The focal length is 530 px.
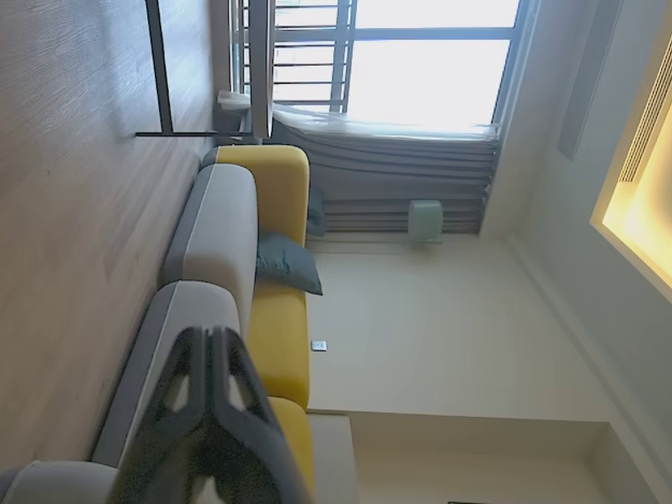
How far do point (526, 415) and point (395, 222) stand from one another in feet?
5.66

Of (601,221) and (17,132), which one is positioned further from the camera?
(601,221)

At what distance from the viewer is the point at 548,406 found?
2.70 meters

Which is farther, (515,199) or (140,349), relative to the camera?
(515,199)

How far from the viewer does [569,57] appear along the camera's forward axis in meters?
3.44

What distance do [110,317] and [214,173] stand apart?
1383mm

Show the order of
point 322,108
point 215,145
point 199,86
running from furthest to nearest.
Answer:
point 322,108
point 215,145
point 199,86

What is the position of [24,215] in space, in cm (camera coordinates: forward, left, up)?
(92.6, 59.8, 7.4)

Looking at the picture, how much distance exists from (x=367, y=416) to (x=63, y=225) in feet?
6.05

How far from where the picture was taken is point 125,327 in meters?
1.57

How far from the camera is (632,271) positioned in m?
2.84

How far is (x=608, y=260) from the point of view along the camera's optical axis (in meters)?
3.04

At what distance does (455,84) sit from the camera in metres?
3.70

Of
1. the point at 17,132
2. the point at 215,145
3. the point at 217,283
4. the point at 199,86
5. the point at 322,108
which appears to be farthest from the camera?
the point at 322,108

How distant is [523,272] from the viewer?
368.5cm

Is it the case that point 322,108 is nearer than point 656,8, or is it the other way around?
point 656,8

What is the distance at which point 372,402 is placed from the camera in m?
2.60

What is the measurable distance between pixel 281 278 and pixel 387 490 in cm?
114.5

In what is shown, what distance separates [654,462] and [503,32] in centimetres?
251.4

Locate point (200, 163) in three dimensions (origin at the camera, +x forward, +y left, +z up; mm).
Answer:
(2841, 744, 489)

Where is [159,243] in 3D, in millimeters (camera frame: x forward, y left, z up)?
(1980, 687, 36)

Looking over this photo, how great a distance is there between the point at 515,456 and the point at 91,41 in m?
2.58

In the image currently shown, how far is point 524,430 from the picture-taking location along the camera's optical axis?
2.65 m
